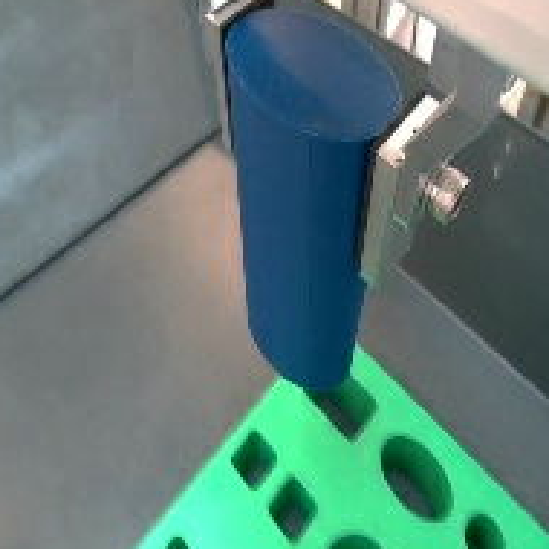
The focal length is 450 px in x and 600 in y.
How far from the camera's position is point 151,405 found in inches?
16.15

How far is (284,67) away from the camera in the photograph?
124 mm

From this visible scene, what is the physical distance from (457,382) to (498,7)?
38.4 cm

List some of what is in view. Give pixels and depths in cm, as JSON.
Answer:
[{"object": "peg", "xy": [301, 200], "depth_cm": 12.4}, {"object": "green block", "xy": [273, 535], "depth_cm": 30.5}]

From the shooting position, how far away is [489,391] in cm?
40.5

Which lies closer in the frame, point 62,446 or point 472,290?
point 62,446

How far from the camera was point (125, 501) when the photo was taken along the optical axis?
0.37 m

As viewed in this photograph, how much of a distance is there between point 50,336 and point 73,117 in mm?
189

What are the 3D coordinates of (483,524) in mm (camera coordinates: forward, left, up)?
(313, -149, -134)

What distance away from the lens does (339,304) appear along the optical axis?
15.3 centimetres

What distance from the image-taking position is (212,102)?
0.59 metres

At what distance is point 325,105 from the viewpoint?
116 millimetres

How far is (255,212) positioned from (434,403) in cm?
32.0

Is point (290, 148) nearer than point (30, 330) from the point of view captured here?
Yes

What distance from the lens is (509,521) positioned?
0.998 feet

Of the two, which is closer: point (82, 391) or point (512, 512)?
point (512, 512)

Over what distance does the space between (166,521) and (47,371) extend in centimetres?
19.3

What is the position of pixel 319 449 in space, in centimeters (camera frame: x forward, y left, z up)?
(33.4, -3.4, -9.8)
